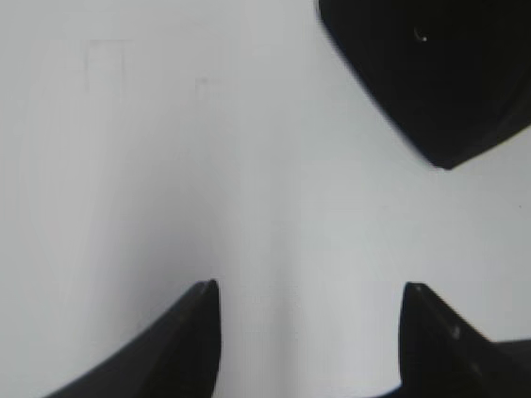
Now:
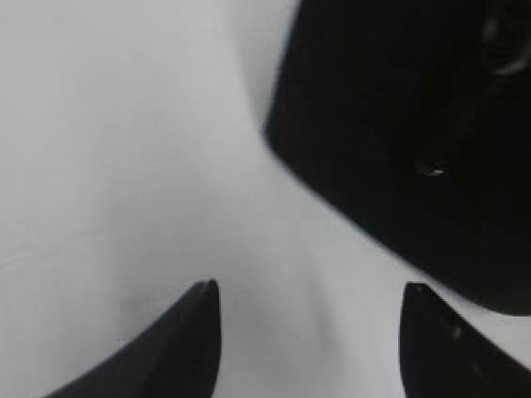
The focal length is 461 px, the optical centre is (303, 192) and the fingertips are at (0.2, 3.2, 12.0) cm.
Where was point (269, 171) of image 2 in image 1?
[315, 41]
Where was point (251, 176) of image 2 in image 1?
[300, 42]
